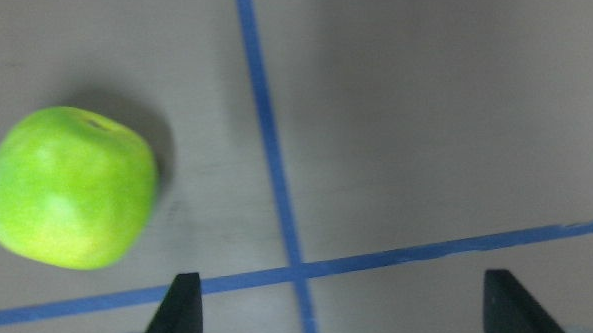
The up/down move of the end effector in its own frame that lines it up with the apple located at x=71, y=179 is 2 cm up.
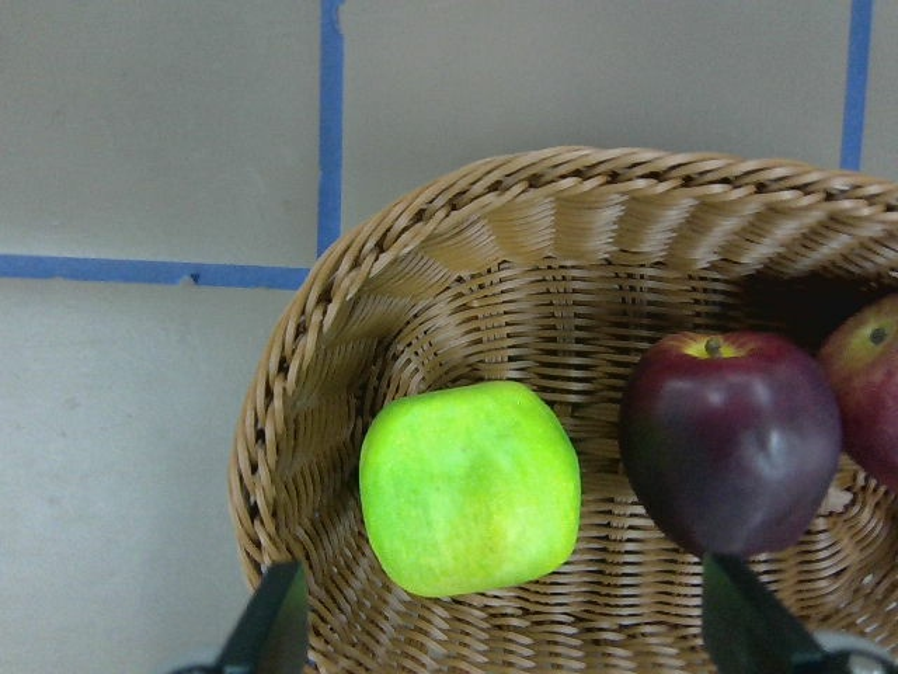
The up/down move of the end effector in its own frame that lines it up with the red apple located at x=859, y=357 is 4 cm up.
